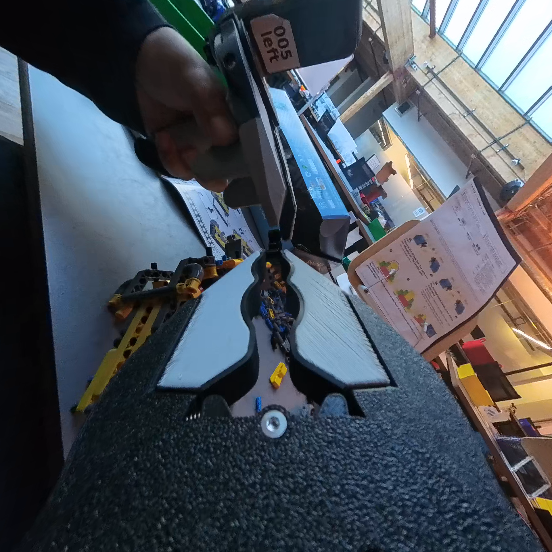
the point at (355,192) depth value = 213.0cm
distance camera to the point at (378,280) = 56.8cm
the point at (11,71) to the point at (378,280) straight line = 96.8cm
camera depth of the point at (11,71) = 52.0cm
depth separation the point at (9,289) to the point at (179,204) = 15.2cm
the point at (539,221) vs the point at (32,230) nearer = the point at (32,230)
